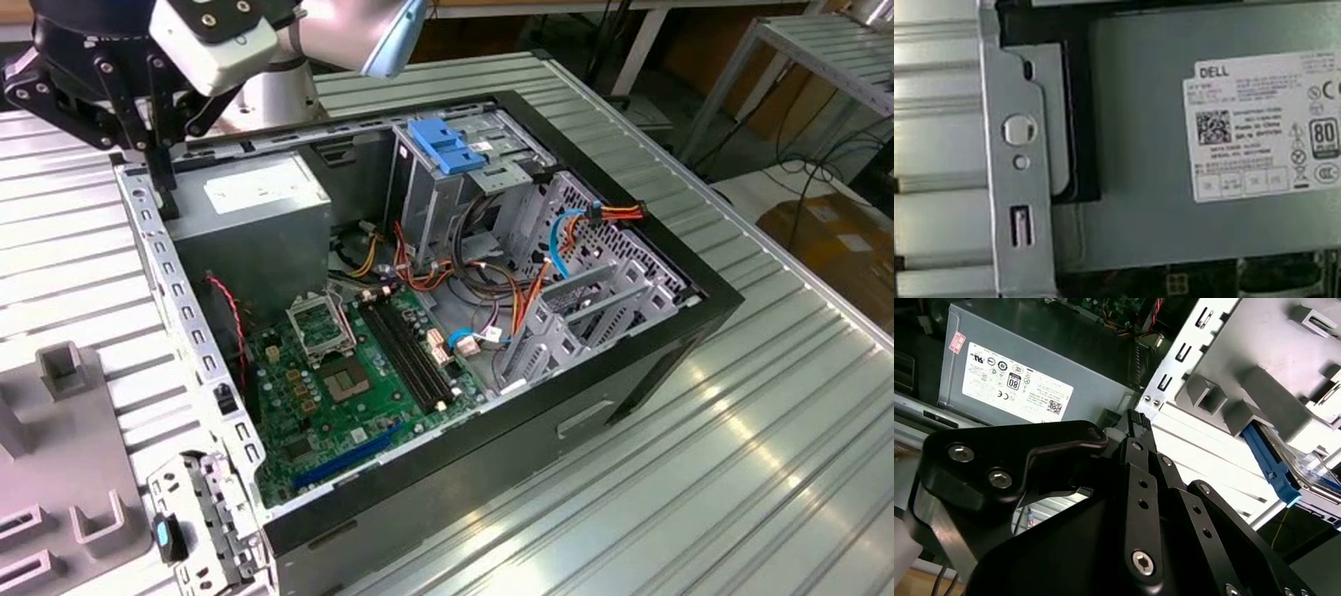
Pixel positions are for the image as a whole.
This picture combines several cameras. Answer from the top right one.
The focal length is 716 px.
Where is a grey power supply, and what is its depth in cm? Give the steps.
Position in the image: (1284, 130)
Opposite edges: (1252, 3), (1276, 251)
Size in the image = √((1276 − 1252)² + (251 − 3)²) = 249 px
Actual size ≈ 7.6 cm
Distance = focal length × actual size ÷ size in the image = 716 × 7.6 ÷ 249 = 21.9 cm
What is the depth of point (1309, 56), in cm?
21.9
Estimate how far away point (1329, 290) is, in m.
0.347
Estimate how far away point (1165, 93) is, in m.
0.217
